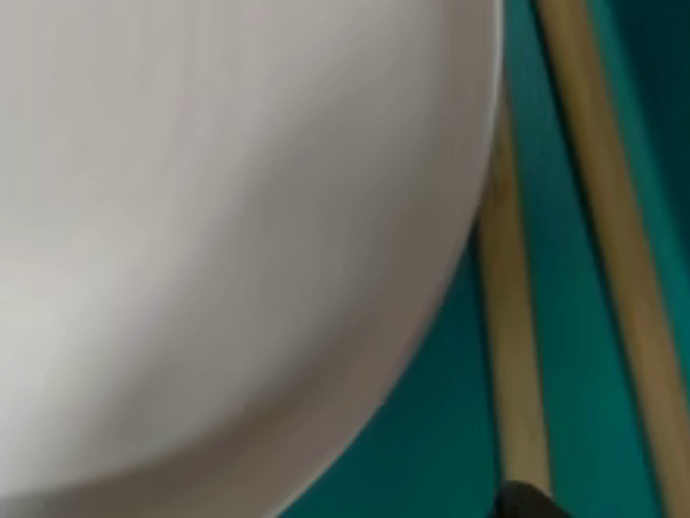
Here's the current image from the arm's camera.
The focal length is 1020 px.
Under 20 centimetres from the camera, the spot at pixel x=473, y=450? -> Yep.
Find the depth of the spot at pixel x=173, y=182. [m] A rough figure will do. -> 0.17 metres.
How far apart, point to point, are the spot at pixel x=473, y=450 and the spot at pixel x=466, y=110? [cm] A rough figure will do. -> 5 centimetres.
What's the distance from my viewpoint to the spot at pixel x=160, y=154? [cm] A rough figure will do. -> 17 centimetres.
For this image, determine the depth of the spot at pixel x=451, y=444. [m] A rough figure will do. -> 0.17 metres.
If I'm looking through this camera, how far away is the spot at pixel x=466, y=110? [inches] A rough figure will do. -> 6 inches.
